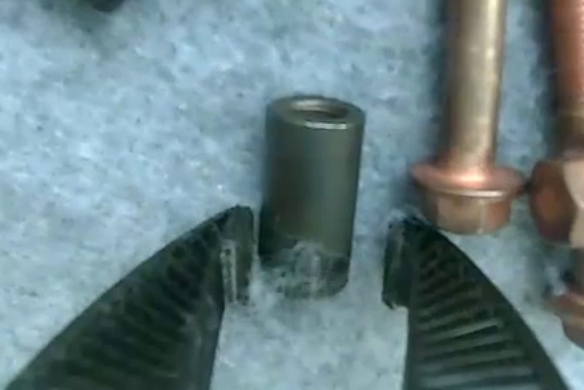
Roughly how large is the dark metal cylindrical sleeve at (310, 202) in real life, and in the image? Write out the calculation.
True span ≈ 3.9 cm
Endpoints: (304, 296), (317, 97)
Apparent span = √((317 − 304)² + (296 − 97)²) = 199 px
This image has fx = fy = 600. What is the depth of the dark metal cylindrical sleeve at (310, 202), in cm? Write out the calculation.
Distance = focal length × true span / apparent span = 600 × 3.9 / 199 = 11.8 cm
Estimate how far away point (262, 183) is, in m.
0.122
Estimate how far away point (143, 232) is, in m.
0.127
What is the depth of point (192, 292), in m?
0.100
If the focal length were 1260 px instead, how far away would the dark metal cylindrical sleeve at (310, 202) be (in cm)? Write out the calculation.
Distance = focal length × true span / apparent span = 1260 × 3.9 / 199 = 24.7 cm
